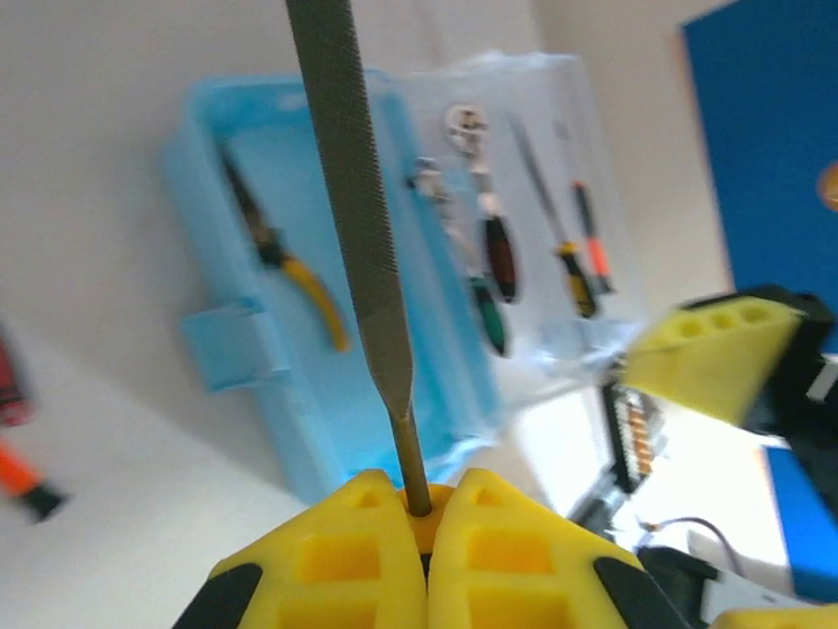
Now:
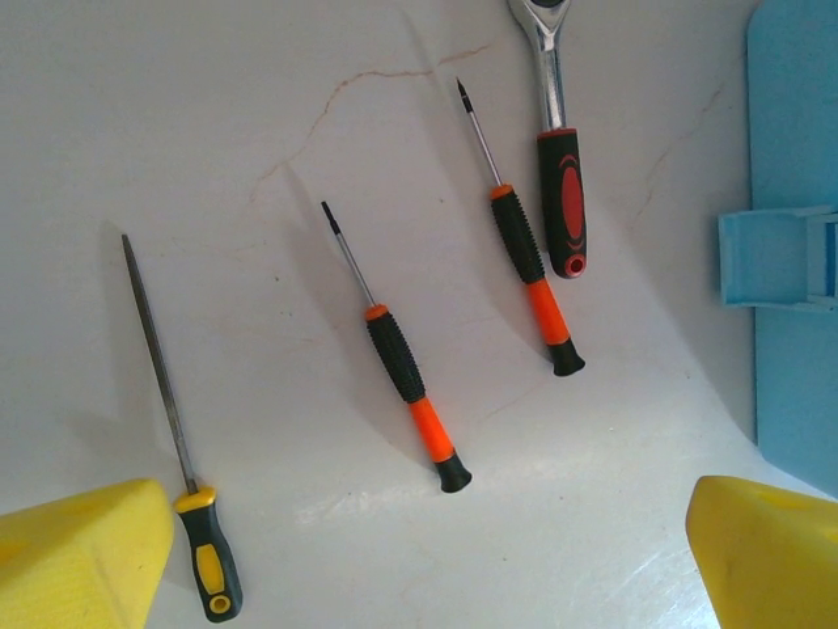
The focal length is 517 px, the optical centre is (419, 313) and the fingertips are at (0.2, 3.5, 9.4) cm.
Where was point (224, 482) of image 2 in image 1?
out of view
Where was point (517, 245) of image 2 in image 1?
out of view
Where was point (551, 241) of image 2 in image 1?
out of view
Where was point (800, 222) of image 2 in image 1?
[229, 318]
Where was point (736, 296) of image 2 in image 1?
[215, 383]
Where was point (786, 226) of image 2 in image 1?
[224, 322]
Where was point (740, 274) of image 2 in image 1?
[211, 365]
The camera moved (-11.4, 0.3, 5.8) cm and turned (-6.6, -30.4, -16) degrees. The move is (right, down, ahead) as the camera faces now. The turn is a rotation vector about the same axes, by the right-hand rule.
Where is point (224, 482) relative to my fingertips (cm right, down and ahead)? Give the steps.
Same point in image 1: out of view, so can't triangulate
Depth ≈ 22.8 cm
Right of the camera = (x - centre x) × depth / focal length = (224 - 419) × 22.8 / 517 = -8.6 cm
Down from the camera = (y - centre y) × depth / focal length = (482 - 313) × 22.8 / 517 = 7.5 cm
From the fingertips = (right, down, depth) - fingertips = (-8.6, 7.5, 22.8) - (0.2, 3.5, 9.4) = (-8.8, 4.0, 13.4) cm
Would closing now pinch that exact spot? no
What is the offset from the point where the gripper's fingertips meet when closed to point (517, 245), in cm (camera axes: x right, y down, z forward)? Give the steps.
Same point in image 1: out of view, so can't triangulate
Depth ≈ 23.5 cm
Right of the camera = (x - centre x) × depth / focal length = (517 - 419) × 23.5 / 517 = 4.5 cm
Down from the camera = (y - centre y) × depth / focal length = (245 - 313) × 23.5 / 517 = -3.1 cm
From the fingertips = (right, down, depth) - fingertips = (4.5, -3.1, 23.5) - (0.2, 3.5, 9.4) = (4.3, -6.6, 14.1) cm
Would closing now pinch that exact spot? no
